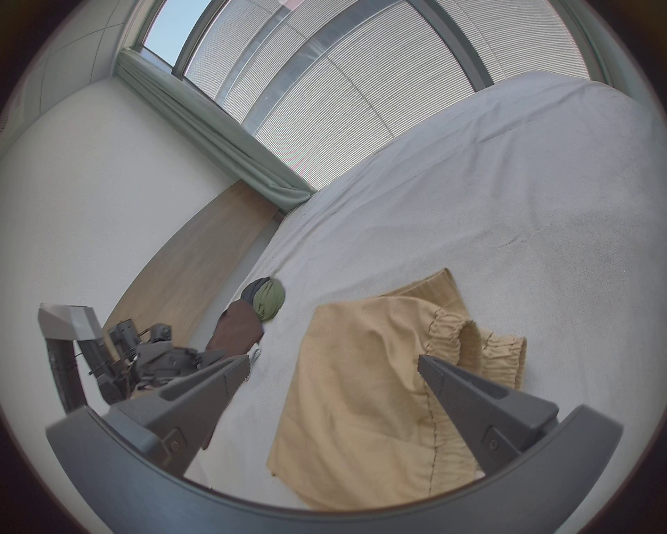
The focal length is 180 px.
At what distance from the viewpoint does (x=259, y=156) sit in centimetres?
106.1

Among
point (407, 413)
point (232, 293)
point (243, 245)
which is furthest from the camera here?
point (243, 245)

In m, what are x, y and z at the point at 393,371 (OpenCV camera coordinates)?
(0.056, 0.094, 0.147)

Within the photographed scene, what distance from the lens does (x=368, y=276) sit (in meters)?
0.286

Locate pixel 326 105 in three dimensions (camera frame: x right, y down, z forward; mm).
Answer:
(-35, -975, 859)

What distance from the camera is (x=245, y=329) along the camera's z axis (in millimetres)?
448

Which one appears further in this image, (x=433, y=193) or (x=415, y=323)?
(x=433, y=193)

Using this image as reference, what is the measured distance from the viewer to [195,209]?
94.4 centimetres

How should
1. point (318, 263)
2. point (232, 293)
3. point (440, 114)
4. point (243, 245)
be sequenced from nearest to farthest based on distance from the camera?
1. point (318, 263)
2. point (440, 114)
3. point (232, 293)
4. point (243, 245)

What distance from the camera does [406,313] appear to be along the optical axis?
0.551ft

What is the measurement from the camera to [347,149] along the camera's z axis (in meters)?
1.044

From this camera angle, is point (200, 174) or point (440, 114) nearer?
point (440, 114)

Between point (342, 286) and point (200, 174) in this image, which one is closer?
point (342, 286)

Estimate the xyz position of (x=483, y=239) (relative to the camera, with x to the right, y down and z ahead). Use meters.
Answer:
(0.181, -0.035, 0.176)

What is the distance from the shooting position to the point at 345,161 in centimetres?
110.4

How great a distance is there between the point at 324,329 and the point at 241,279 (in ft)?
3.086

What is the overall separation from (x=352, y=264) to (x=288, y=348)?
0.200 m

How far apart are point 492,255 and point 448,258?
0.176 ft

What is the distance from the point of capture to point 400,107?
80.2 centimetres

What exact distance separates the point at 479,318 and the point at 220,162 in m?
1.590

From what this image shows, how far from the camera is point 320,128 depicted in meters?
0.965

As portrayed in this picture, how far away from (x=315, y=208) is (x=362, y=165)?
0.338 m

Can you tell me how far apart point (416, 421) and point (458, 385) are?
0.106m
